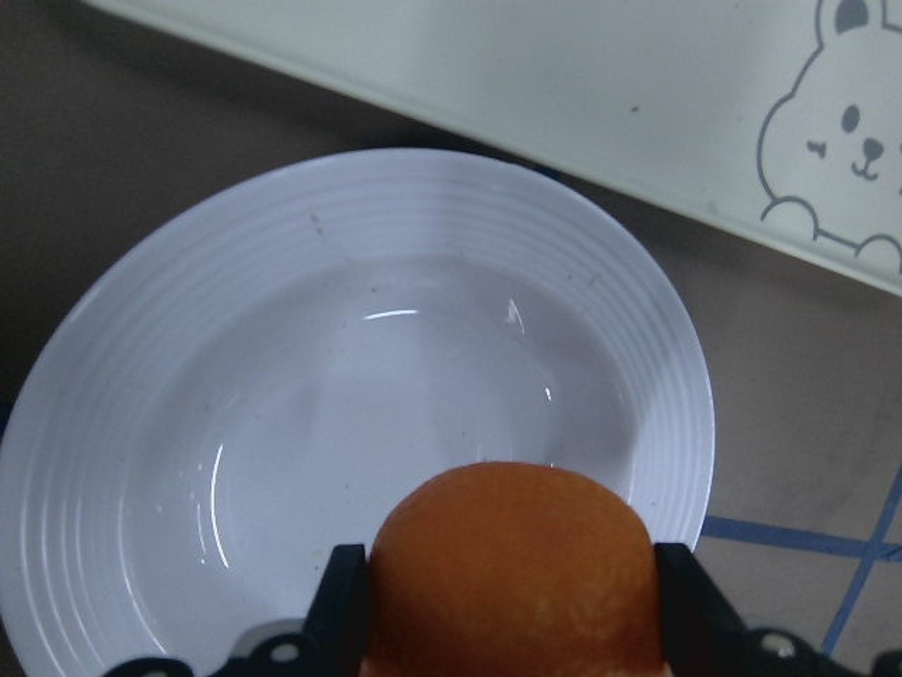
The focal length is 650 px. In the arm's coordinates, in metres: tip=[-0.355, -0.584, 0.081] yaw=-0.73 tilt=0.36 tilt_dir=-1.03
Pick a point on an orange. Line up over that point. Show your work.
Orange: at (515, 567)
Where the gripper would land: (422, 468)
Error right in the picture ≈ -0.008 m (as if seen from straight overhead; perspective puts the point's pixel right of the landing spot)
Error up in the picture ≈ 0.018 m (as if seen from straight overhead; perspective puts the point's pixel below the landing spot)
Picture right, in the arm's axes = (cos(yaw), sin(yaw)) = (cos(-0.73), sin(-0.73)) = (0.745, -0.667)
Picture up, in the arm's axes = (-sin(yaw), cos(yaw)) = (0.667, 0.745)
Move = error right · picture right + error up · picture up = -0.008 · (0.745, -0.667) + 0.018 · (0.667, 0.745) = (0.006, 0.019) m
Target = tip + move = (-0.355, -0.584) + (0.006, 0.019) = (-0.349, -0.565) m
Distance to move = √(0.006² + 0.019²) = 0.01992 m
Lined up already (within 0.02 m)? 0.01992 < 0.02, so yes
